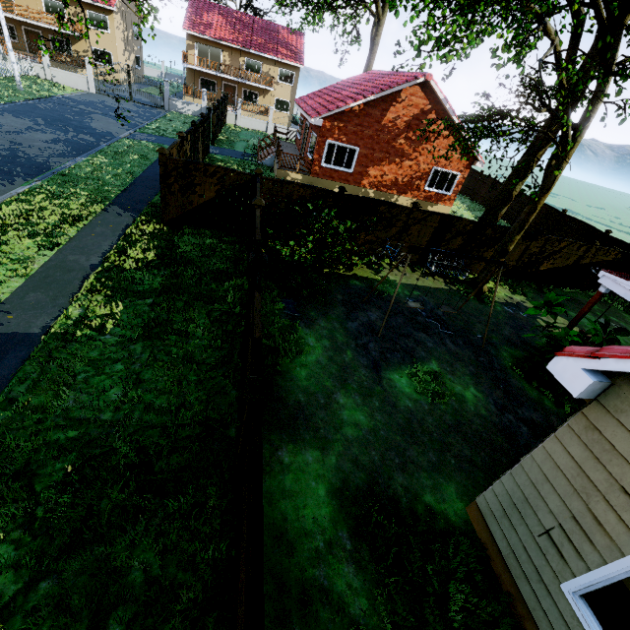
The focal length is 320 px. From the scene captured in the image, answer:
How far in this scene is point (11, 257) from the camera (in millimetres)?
8242

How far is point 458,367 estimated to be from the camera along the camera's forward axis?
8.75m

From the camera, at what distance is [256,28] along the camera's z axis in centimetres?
3750

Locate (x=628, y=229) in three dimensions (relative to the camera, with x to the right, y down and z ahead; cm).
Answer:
(3984, -1082, 4003)

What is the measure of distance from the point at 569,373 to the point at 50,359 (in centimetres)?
852

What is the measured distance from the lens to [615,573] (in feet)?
11.2

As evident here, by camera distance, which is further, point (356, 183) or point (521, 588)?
point (356, 183)

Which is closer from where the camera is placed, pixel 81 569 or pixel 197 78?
pixel 81 569

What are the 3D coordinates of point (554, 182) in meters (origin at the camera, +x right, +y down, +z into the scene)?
(8.07, -4.46, 10.61)

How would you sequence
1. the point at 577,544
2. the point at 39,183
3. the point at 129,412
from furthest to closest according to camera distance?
the point at 39,183
the point at 129,412
the point at 577,544

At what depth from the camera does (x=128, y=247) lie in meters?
9.52

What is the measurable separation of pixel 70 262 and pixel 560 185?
9358cm

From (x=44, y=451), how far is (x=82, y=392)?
1.10 meters

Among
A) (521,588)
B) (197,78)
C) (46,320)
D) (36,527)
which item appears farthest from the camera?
(197,78)

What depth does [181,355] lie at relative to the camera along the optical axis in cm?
681

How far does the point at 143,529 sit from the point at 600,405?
6.03 meters

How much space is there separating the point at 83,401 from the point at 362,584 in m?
5.36

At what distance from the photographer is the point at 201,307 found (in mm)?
8195

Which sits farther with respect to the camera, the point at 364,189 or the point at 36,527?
the point at 364,189

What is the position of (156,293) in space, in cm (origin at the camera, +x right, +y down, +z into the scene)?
(-418, -56, 827)

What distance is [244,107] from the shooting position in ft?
125

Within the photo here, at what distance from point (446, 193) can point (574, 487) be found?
67.4ft

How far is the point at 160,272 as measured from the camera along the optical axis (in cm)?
909
